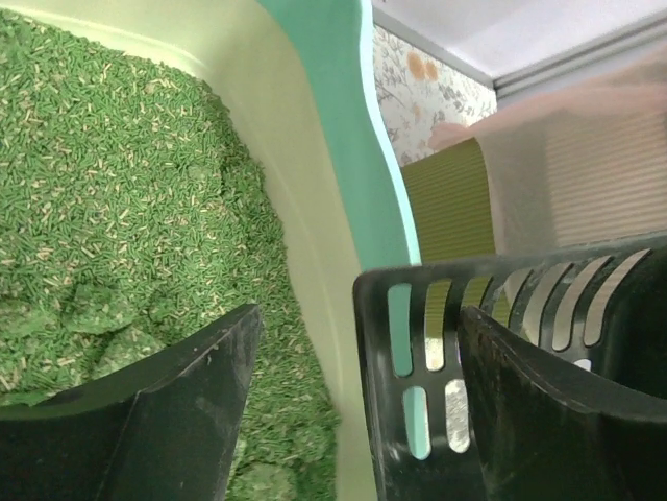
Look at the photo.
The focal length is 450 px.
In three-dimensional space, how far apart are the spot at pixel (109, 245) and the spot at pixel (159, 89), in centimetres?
12.4 centimetres
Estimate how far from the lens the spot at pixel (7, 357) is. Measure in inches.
9.6 inches
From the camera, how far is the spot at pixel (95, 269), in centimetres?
27.9 centimetres
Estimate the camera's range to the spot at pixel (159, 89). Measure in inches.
13.1 inches
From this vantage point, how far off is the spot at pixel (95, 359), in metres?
0.272 metres
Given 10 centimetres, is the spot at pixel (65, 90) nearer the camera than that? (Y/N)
N
